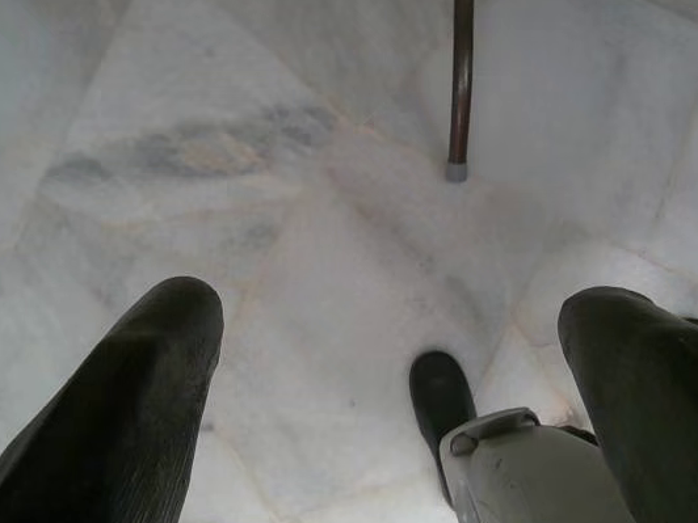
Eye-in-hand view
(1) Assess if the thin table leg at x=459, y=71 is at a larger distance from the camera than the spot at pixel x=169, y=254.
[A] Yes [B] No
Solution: [B] No
